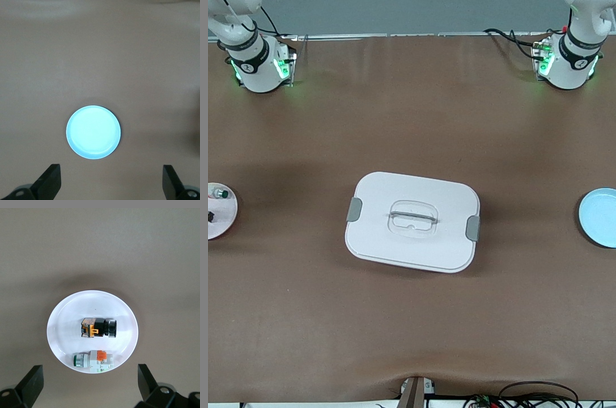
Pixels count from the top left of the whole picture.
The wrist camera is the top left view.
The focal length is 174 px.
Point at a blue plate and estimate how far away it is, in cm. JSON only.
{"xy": [93, 132], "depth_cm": 60.5}
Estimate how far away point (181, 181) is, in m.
0.622
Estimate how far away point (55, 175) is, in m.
0.139
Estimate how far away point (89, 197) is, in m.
0.625
